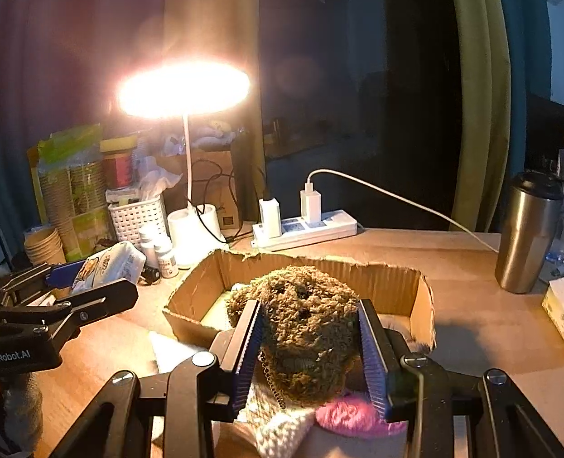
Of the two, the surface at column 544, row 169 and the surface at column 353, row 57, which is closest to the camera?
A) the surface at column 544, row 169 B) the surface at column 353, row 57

B) the surface at column 353, row 57

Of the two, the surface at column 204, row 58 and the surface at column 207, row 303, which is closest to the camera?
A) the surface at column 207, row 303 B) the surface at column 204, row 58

A) the surface at column 207, row 303

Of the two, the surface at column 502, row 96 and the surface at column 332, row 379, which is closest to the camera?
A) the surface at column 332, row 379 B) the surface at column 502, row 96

A) the surface at column 332, row 379

